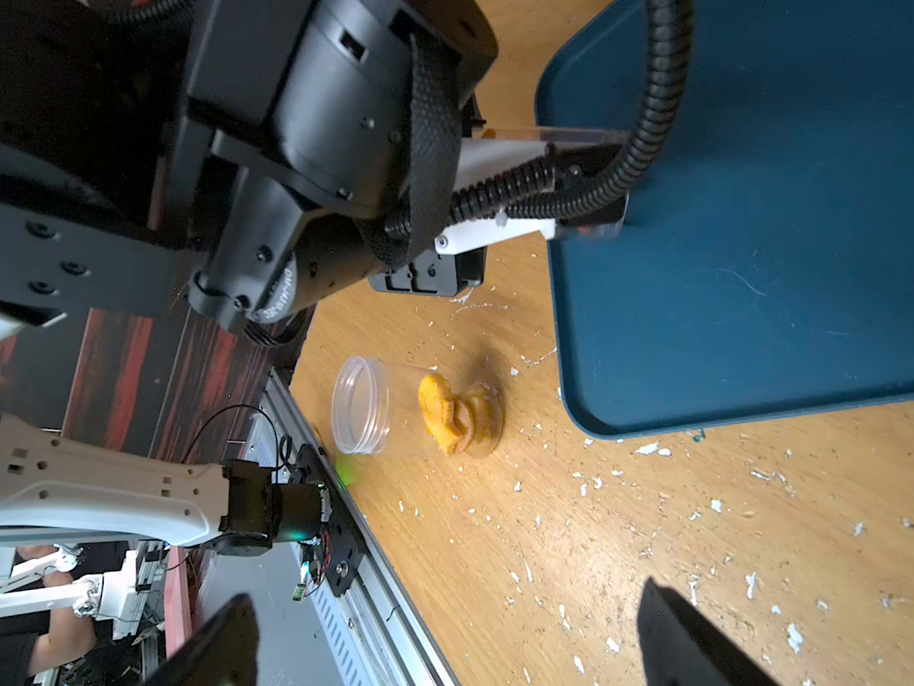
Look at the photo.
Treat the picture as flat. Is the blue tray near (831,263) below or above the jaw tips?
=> above
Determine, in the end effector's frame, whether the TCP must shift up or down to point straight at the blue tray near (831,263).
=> up
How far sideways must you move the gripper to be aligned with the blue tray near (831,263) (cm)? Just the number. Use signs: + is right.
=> +19.1
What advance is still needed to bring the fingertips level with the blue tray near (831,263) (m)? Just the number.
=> 0.153
